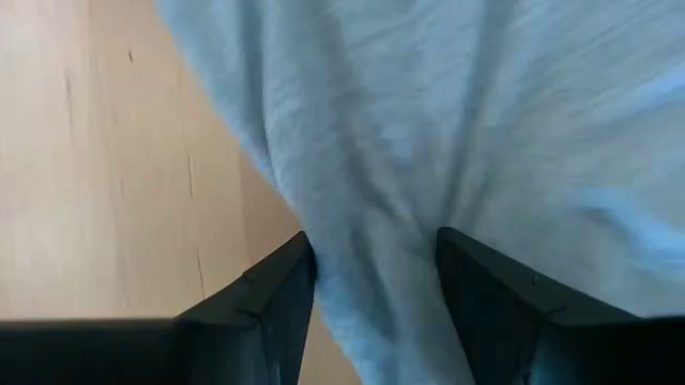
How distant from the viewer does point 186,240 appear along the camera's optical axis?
0.12 meters

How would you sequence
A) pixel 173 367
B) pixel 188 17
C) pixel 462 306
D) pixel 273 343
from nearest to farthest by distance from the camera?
1. pixel 173 367
2. pixel 273 343
3. pixel 462 306
4. pixel 188 17

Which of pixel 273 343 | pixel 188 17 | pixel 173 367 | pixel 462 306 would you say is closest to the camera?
pixel 173 367

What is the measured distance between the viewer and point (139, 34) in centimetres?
11.7

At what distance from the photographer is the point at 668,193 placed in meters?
0.10

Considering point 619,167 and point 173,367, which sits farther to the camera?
point 619,167

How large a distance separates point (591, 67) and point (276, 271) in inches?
4.17

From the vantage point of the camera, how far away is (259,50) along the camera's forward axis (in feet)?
0.36

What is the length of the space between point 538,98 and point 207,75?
10.4cm

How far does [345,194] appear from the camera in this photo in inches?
4.23

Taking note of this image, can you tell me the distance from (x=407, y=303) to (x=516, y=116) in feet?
0.21

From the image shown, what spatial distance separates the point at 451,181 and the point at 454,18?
0.160 ft

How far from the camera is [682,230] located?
0.315 feet

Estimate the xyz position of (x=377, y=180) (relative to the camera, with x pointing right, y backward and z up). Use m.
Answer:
(0.011, -0.108, 0.004)

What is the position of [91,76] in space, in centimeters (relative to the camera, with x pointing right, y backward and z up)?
(-8.8, -12.1, 4.1)

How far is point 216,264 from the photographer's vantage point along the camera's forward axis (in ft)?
0.40

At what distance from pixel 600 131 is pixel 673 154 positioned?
0.02 meters

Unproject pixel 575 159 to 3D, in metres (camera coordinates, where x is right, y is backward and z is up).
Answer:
(0.069, -0.101, 0.010)

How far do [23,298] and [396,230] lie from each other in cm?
14.2

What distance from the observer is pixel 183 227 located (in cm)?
12.2

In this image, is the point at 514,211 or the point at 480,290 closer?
the point at 480,290

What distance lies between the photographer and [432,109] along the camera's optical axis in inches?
4.13

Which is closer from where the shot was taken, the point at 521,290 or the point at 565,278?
the point at 521,290
